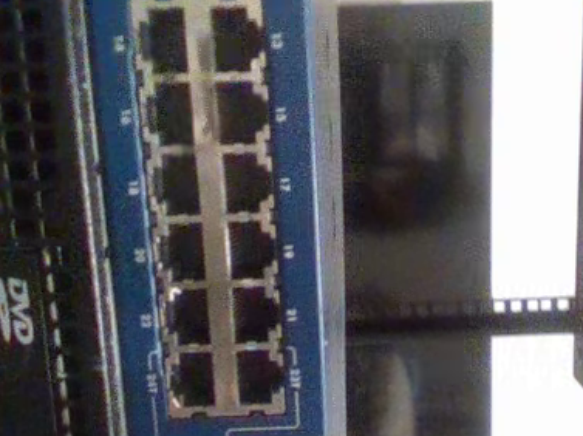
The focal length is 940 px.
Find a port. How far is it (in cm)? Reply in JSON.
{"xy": [243, 109], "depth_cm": 19.4}
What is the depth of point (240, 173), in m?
0.198
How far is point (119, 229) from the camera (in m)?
0.198
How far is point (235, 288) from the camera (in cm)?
20.4
